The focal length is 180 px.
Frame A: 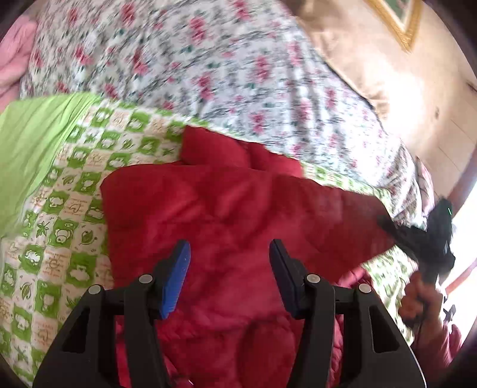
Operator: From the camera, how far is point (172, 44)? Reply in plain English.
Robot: The depth is 23.6 centimeters.
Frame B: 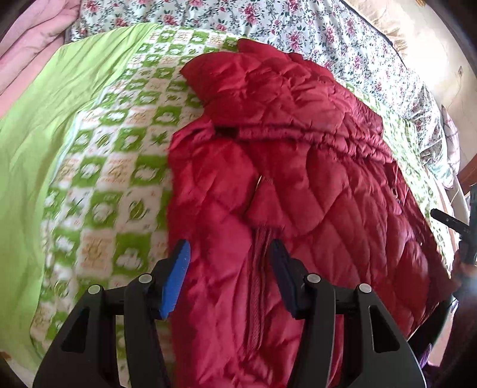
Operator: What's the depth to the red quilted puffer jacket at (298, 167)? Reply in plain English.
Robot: Estimated at 20.1 centimeters.
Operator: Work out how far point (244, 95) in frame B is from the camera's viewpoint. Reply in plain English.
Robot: I'd say 19.5 centimeters.
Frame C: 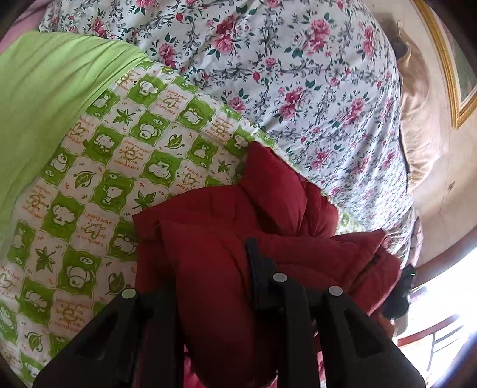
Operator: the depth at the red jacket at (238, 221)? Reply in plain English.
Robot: Maybe 21.9 centimeters.
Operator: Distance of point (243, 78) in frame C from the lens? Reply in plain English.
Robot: That's 22.7 centimeters.
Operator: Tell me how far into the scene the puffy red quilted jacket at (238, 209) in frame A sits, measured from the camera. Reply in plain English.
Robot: Its depth is about 19.0 centimeters.
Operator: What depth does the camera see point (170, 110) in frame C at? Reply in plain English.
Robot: It's roughly 21.9 centimeters from the lens.
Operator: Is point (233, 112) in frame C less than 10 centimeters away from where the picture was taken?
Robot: No.
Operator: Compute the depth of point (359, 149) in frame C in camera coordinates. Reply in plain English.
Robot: About 30.2 centimeters from the camera.
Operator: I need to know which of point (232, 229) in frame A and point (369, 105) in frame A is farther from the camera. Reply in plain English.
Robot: Point (369, 105) in frame A, by depth.
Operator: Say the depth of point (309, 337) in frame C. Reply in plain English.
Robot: 4.4 centimeters from the camera.
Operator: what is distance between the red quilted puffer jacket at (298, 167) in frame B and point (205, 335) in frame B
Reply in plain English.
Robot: Straight line: 19.0 centimeters.
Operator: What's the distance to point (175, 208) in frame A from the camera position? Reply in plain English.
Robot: Roughly 17.5 centimeters.
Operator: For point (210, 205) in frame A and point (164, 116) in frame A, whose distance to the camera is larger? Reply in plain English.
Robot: The farther one is point (164, 116) in frame A.
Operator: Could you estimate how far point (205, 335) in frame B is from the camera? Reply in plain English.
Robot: 9.1 centimeters or so.
